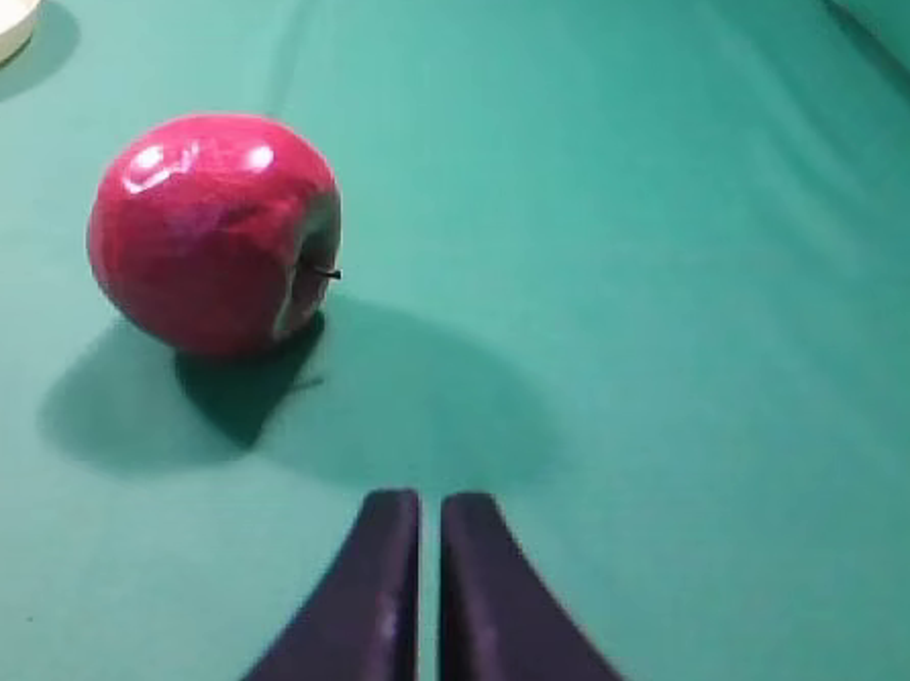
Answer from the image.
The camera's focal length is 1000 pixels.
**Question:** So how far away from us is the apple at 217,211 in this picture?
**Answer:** 30.1 centimeters

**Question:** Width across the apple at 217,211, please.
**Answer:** 8.0 centimeters

